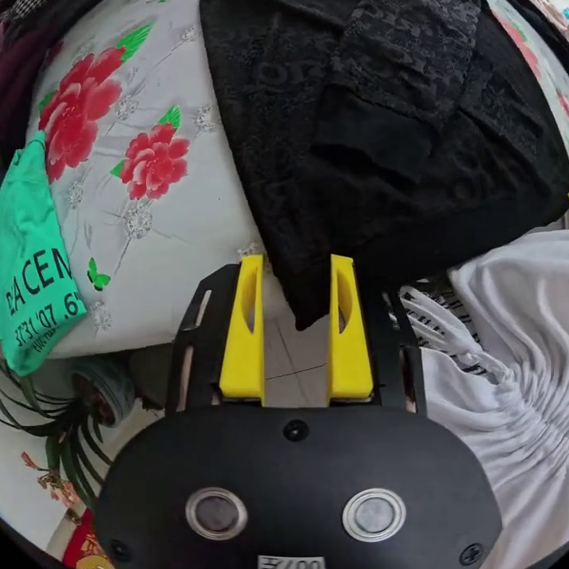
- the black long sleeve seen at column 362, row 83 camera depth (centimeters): 13.6
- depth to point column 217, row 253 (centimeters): 16.9
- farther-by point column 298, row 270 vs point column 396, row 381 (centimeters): 9.4
